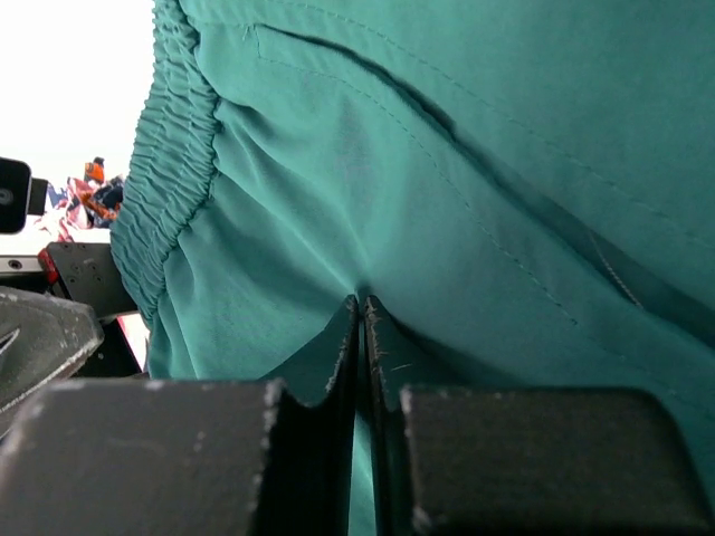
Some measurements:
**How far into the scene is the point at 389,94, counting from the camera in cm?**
about 12.7 cm

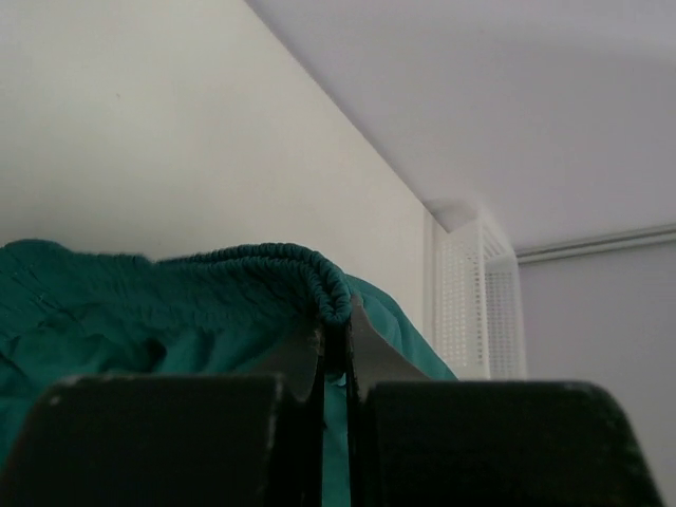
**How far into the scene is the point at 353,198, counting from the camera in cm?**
about 60.7 cm

